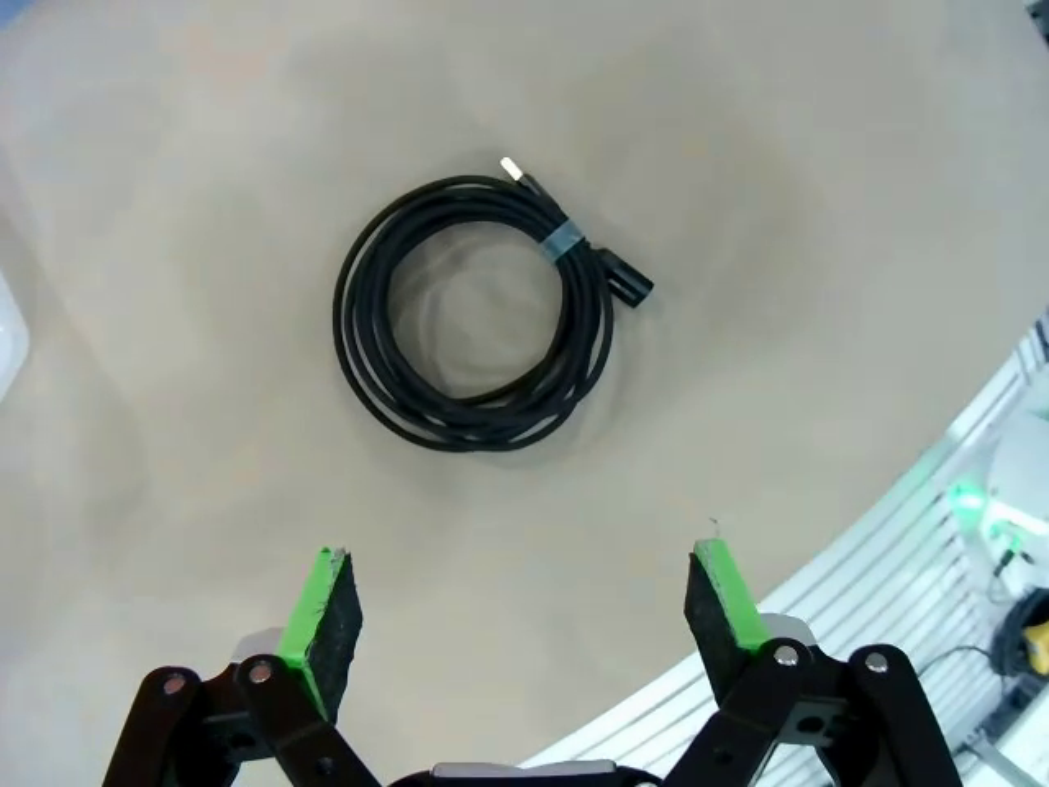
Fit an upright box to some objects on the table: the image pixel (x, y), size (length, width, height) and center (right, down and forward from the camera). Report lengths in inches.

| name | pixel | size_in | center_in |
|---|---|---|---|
| coiled black cable | [531, 407] | [5.3, 5.2, 0.9] | [-1.0, -1.5, 10.8] |

